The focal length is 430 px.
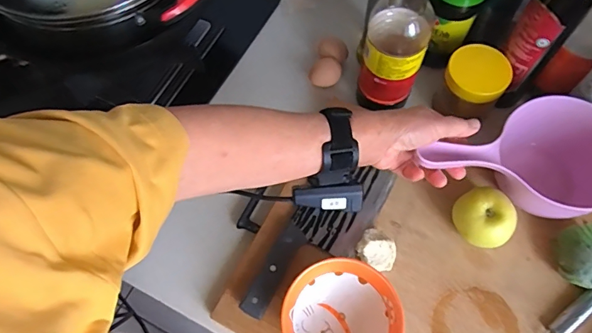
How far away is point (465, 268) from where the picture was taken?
1.705 feet

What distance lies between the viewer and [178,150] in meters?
0.306

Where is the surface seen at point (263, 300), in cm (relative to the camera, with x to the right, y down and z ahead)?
(-3.8, 15.5, 49.5)

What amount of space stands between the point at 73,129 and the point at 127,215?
64 mm

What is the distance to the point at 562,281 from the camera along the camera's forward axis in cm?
50.1

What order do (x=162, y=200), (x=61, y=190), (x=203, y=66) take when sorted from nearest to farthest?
(x=61, y=190)
(x=162, y=200)
(x=203, y=66)

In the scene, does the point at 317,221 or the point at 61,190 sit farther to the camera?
the point at 317,221

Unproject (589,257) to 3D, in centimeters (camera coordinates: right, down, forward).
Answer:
(32.4, 10.1, 47.4)

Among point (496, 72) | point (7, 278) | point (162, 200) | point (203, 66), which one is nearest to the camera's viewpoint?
point (7, 278)

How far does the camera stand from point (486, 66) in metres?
0.554

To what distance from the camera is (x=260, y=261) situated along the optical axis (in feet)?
1.710

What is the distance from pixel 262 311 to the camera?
1.599ft

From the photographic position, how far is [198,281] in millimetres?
544

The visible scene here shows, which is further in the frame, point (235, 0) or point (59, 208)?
point (235, 0)

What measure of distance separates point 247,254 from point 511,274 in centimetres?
32.0

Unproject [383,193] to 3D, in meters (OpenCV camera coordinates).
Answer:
(0.113, 0.036, 0.556)

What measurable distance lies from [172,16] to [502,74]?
15.99 inches

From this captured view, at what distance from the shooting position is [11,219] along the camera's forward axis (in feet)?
0.615

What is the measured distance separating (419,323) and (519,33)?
1.212 ft

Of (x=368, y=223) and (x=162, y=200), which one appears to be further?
(x=368, y=223)

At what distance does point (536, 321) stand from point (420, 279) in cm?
13.4

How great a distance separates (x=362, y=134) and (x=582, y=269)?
305 millimetres

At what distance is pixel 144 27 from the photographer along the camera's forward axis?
511 mm
